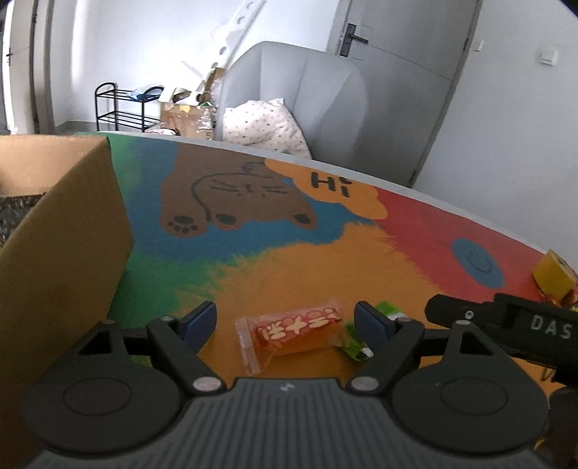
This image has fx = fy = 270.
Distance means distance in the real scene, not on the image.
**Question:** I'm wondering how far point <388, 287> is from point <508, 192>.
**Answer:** 42.7 inches

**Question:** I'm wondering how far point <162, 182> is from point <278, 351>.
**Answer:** 8.8 inches

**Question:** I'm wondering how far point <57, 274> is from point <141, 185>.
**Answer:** 8.0 inches

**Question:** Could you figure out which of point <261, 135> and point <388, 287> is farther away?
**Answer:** point <261, 135>

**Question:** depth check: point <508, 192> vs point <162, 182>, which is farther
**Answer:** point <508, 192>

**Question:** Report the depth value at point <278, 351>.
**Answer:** 5.8 inches

